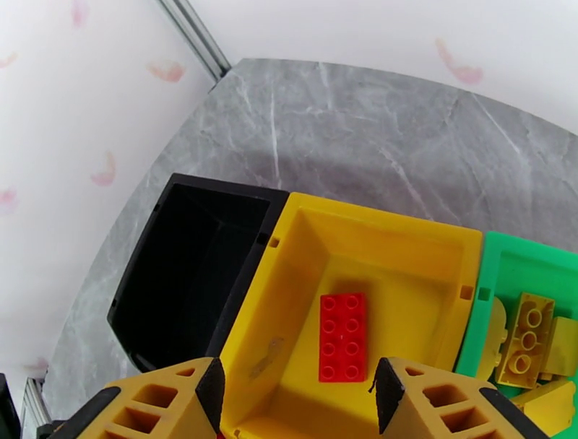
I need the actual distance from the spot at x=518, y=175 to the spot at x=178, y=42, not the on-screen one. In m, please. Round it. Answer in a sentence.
That's roughly 0.52 m.
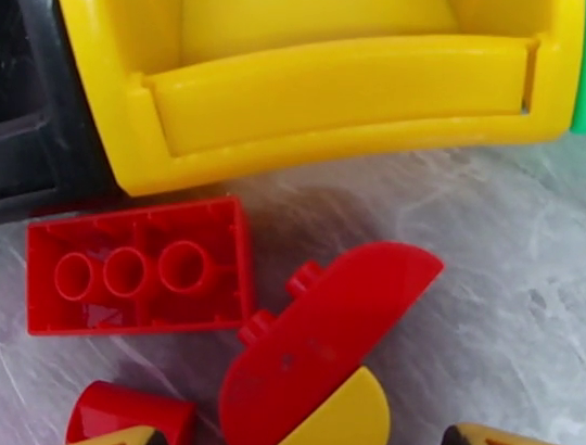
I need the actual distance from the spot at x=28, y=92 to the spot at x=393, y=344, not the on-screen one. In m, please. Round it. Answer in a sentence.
That's roughly 0.16 m.
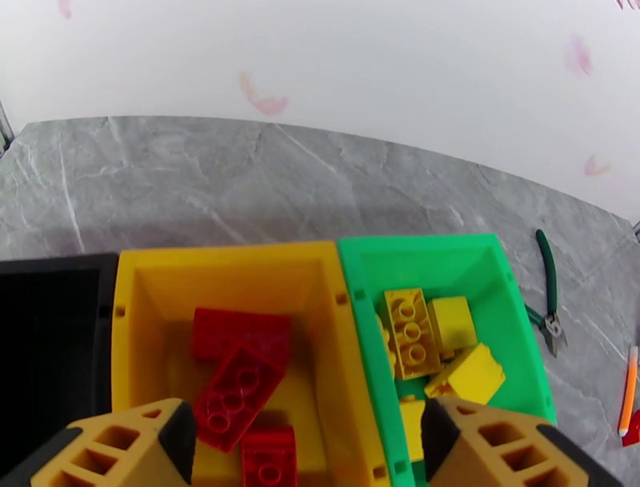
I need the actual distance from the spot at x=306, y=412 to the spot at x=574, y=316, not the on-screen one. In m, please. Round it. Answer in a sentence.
That's roughly 0.32 m.
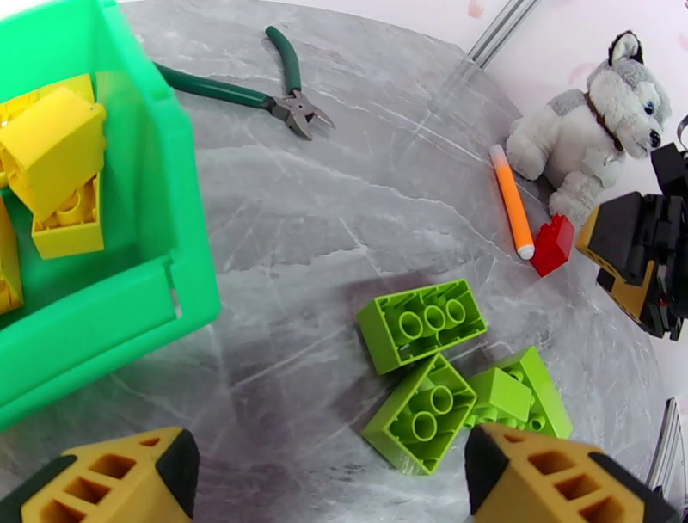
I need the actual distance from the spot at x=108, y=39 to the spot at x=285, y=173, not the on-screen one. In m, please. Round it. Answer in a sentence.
That's roughly 0.13 m.
